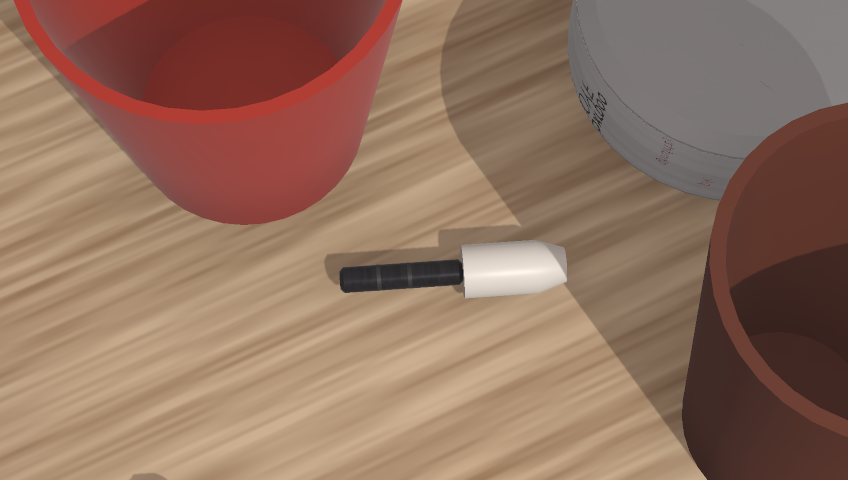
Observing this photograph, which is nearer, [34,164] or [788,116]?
[788,116]

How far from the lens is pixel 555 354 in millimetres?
429

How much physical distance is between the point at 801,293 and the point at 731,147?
0.124 feet

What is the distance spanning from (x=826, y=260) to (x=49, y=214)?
0.191 metres

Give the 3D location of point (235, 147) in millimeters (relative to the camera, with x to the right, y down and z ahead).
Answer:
(-40, -20, 371)

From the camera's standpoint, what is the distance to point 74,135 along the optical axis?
44.9 centimetres

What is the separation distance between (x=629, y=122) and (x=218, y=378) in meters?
0.117

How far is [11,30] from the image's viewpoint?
18.09 inches

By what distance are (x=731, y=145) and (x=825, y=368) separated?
60 millimetres

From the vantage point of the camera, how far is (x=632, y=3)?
0.424m

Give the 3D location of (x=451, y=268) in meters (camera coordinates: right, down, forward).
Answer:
(0.007, 0.007, 0.426)

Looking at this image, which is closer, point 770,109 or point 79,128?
point 770,109

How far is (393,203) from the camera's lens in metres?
0.443

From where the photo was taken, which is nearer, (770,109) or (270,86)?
(770,109)

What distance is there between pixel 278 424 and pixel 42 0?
0.381 ft

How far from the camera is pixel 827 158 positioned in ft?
1.140

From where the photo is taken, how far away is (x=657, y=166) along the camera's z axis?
17.06 inches

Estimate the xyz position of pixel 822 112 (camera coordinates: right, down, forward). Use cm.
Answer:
(7.6, -2.4, 33.4)

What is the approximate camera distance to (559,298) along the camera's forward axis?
1.424 feet

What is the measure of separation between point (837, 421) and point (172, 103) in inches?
8.05

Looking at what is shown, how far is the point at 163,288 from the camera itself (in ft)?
1.425
